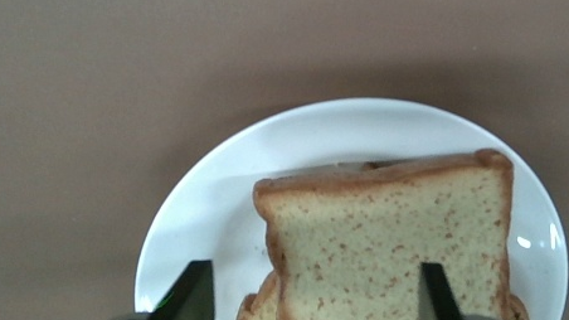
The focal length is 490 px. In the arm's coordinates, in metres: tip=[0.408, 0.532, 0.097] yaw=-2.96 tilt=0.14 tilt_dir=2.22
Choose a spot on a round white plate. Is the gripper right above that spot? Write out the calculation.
Round white plate: at (325, 120)
Where the gripper would land: (318, 220)
Offset right in the image ≈ 0.005 m
Offset up in the image ≈ 0.038 m
Image right, in the arm's axes = (cos(yaw), sin(yaw)) = (cos(-2.96), sin(-2.96)) = (-0.984, -0.181)
Image up, in the arm's axes = (-sin(yaw), cos(yaw)) = (0.181, -0.984)
Move = offset right × image right + offset up × image up = 0.005 × (-0.984, -0.181) + 0.038 × (0.181, -0.984) = (0.002, -0.038) m
New position = tip + move = (0.408, 0.532) + (0.002, -0.038) = (0.410, 0.494) m
Distance to move = √(0.002² + (-0.038)²) = 0.038 m
Lined up (within 0.02 m)? 0.038 ≥ 0.02, so no
